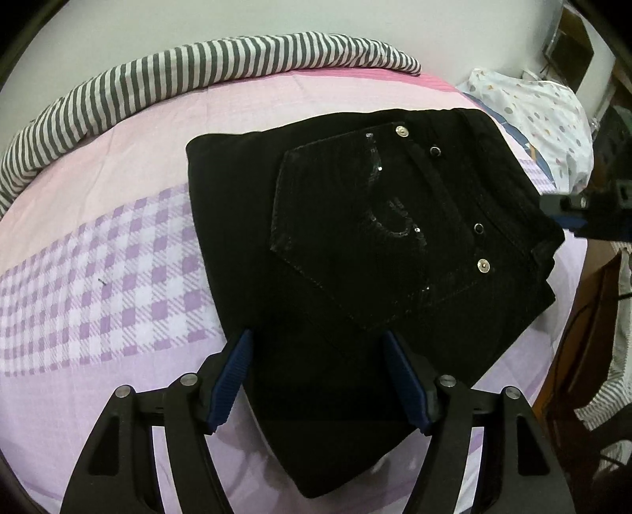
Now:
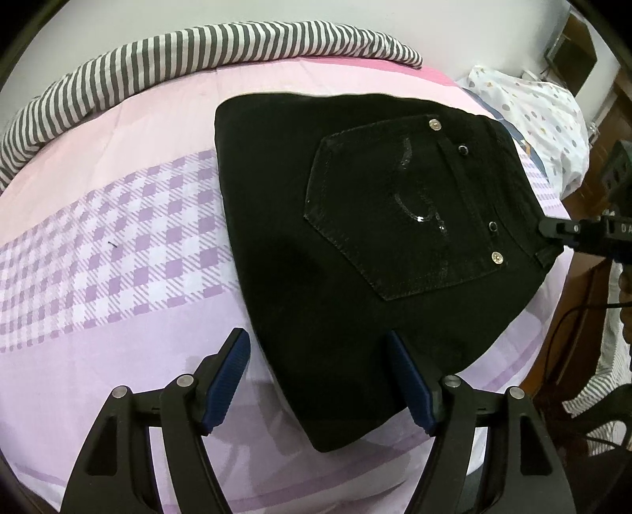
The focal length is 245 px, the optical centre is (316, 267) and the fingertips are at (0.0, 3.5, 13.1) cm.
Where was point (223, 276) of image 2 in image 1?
[206, 321]
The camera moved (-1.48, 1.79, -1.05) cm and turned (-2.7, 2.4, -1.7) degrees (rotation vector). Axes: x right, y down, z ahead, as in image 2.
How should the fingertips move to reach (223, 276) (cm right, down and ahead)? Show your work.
Match in image 1: (206, 321)
Lens distortion: too large to triangulate
Estimated depth ≈ 14.1 cm
Right of the camera ≈ -5.7 cm
Down from the camera ≈ 0.6 cm
From the fingertips = (right, down, depth) - fingertips = (-5.7, 0.6, 14.1) - (0.0, 3.5, 13.1) = (-5.7, -2.9, 1.0) cm
Between the fingers? no
